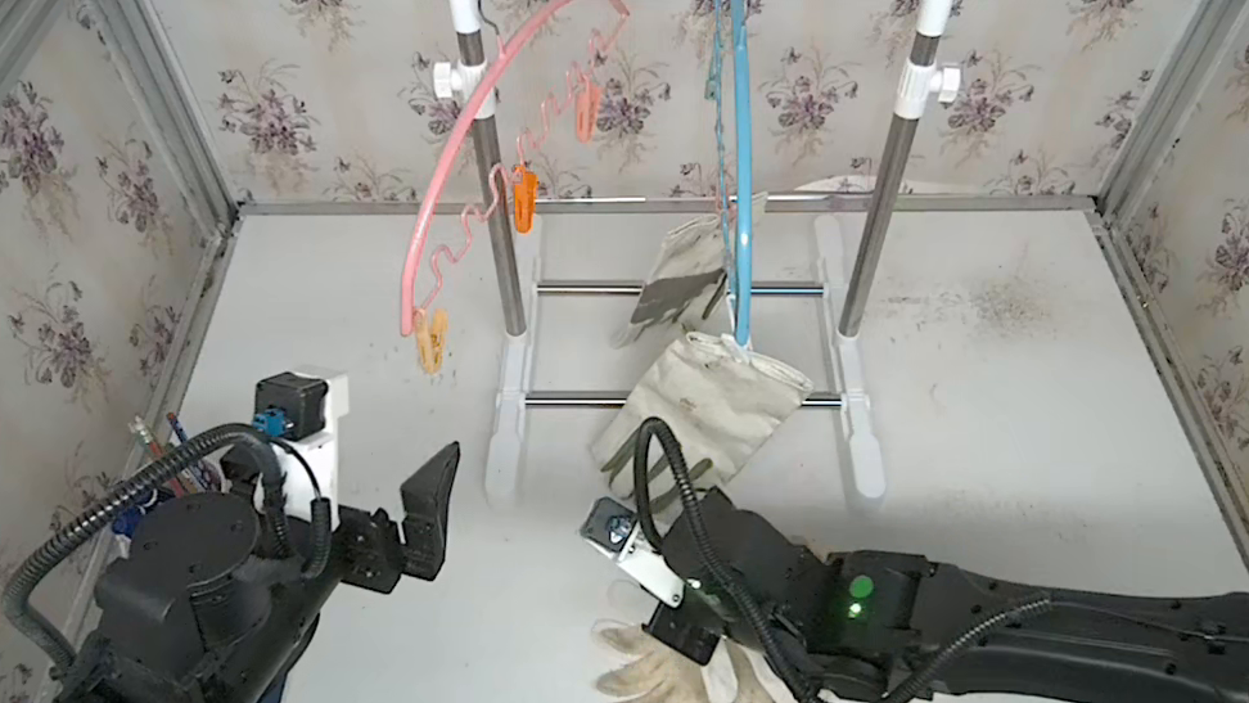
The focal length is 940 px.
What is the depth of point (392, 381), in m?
1.067
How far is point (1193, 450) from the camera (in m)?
1.012
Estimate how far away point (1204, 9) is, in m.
1.052
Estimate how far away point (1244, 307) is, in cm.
105.4
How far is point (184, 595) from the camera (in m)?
0.429
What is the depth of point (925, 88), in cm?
76.9
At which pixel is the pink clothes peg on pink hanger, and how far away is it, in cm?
(587, 100), 92.6 cm
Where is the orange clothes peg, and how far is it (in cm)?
(526, 199), 87.2 cm
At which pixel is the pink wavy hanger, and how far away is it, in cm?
(411, 244), 72.5 cm
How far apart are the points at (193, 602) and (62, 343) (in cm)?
64.5
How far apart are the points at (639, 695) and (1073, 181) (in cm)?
89.6
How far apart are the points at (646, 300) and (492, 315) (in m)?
0.171
